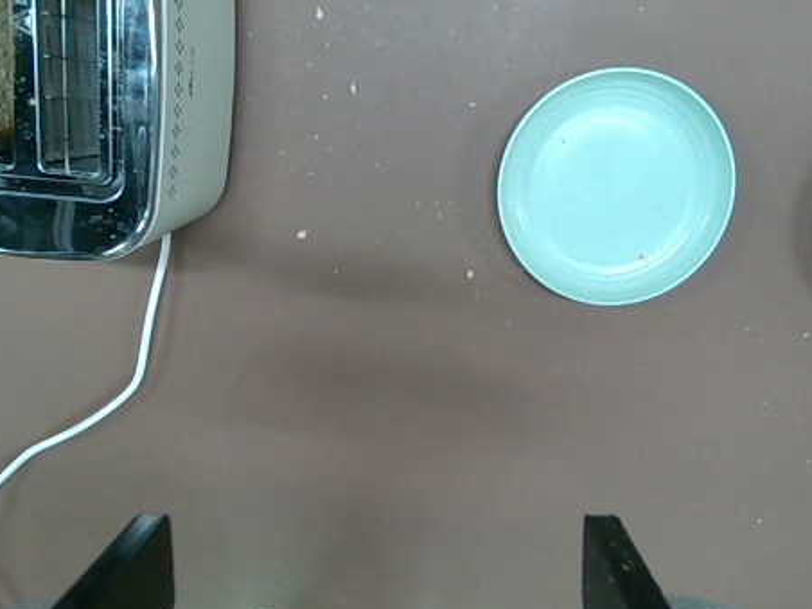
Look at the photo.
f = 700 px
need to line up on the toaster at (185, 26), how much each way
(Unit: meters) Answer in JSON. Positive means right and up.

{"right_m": -0.142, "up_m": 0.190}

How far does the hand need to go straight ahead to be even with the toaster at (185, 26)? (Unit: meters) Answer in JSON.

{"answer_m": 0.295}

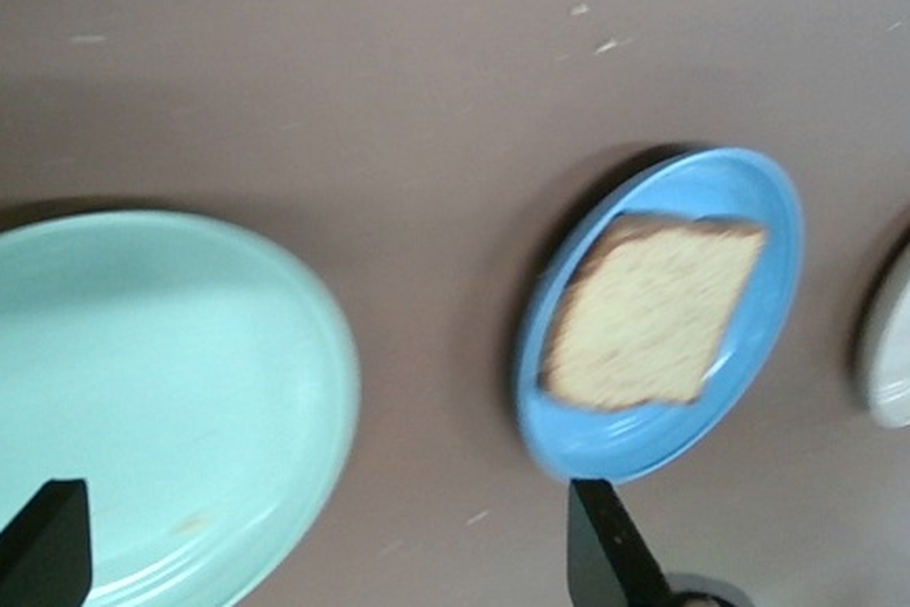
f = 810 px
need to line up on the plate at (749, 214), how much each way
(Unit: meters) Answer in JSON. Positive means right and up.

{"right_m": 0.205, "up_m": 0.025}

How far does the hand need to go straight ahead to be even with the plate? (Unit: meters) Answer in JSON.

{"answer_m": 0.270}

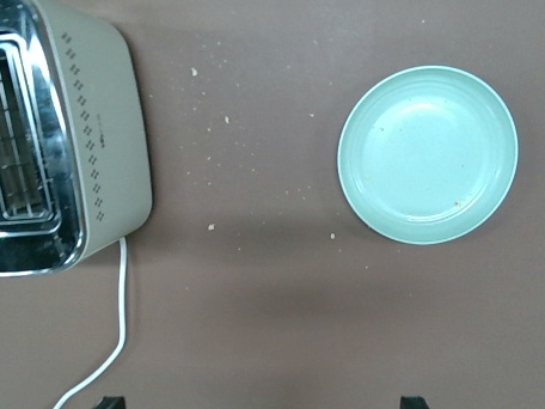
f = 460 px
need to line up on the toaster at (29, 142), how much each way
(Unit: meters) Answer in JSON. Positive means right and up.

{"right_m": -0.213, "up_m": 0.116}

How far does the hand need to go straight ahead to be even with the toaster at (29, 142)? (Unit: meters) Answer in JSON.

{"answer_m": 0.233}

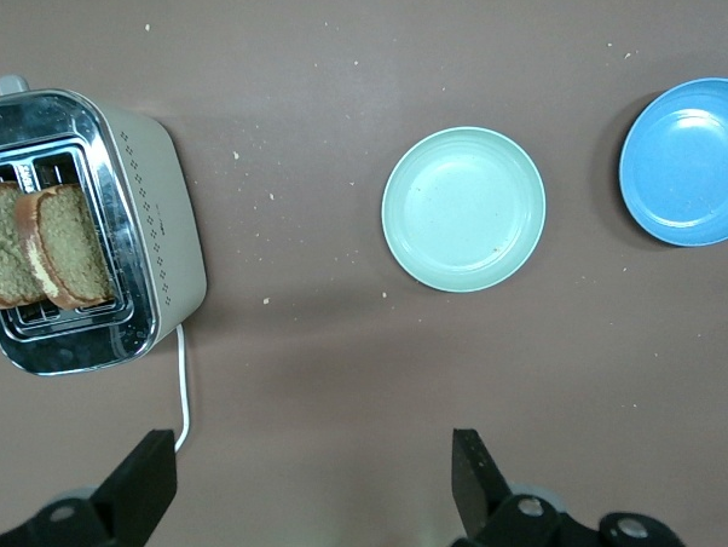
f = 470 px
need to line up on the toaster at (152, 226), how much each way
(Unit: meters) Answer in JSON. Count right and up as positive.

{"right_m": -0.172, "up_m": 0.070}

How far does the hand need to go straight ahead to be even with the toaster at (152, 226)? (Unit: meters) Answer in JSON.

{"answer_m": 0.286}

